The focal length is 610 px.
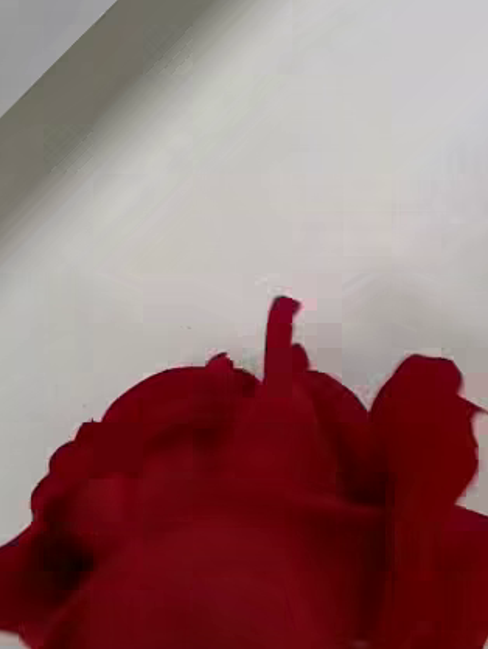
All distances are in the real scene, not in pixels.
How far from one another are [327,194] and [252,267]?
0.082ft

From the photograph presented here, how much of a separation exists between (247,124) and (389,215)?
0.040 metres

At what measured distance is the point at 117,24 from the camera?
15.6cm

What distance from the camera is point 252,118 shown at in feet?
0.492

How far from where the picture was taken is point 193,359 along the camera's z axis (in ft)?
0.455

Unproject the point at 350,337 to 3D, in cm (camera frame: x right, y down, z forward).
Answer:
(2.4, 0.3, 13.9)

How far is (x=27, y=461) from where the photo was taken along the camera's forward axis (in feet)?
0.444

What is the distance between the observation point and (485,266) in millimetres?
141

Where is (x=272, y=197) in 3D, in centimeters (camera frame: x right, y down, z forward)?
(0.7, -3.0, 14.6)

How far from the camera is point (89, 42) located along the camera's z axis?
0.155 m

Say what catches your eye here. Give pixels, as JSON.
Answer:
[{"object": "red rose", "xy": [227, 607]}]

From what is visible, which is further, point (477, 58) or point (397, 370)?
point (477, 58)

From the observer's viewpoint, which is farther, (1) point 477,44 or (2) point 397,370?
(1) point 477,44

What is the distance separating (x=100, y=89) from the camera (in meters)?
0.153

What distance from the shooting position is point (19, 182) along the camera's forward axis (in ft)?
0.487

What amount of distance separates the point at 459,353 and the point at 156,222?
76mm
